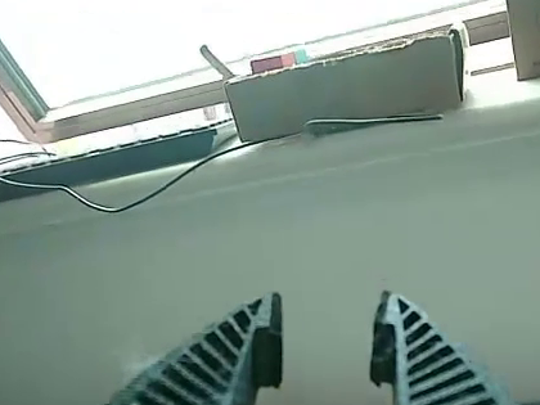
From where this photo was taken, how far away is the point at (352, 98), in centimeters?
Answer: 43 centimeters.
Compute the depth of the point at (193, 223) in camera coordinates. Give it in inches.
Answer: 21 inches.
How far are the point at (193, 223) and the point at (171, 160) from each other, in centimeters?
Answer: 6 centimeters.
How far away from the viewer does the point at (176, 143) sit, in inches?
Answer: 20 inches.
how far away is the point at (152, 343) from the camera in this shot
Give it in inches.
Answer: 23 inches.
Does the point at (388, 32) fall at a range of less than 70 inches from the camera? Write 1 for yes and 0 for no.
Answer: 1
